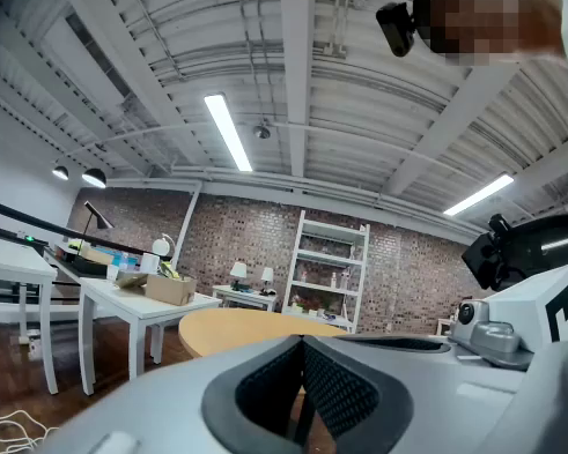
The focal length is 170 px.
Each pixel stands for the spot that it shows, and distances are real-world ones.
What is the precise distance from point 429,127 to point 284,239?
8.636ft

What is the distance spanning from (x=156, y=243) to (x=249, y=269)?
181.3 cm

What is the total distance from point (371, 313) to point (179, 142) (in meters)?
4.200

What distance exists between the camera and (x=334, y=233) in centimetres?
257.3

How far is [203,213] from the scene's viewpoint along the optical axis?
3.274 metres

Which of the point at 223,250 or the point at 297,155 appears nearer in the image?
the point at 297,155

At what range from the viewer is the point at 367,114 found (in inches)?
68.97

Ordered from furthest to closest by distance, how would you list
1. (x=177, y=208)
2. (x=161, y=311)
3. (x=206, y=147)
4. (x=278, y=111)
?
(x=177, y=208)
(x=206, y=147)
(x=278, y=111)
(x=161, y=311)

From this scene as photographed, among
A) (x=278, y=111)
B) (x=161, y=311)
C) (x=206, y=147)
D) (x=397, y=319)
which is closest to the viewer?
(x=161, y=311)

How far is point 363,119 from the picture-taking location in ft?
6.000

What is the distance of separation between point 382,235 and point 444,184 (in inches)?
55.05

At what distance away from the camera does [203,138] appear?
277.7 cm

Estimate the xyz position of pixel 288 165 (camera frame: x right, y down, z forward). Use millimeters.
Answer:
(74, -1103, 3086)

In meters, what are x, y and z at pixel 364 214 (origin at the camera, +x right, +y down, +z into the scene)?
(1.465, -0.257, 2.986)

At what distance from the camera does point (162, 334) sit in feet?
3.968

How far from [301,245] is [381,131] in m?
2.058

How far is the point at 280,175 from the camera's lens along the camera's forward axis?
2.773 meters

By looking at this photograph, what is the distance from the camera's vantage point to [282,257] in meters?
2.887

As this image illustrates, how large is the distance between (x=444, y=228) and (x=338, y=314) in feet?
9.266

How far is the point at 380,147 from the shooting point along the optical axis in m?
2.138

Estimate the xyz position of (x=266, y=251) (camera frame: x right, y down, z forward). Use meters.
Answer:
(-0.299, 0.411, 2.943)

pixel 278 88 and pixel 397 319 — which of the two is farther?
pixel 397 319

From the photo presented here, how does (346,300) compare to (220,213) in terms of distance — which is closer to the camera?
(346,300)
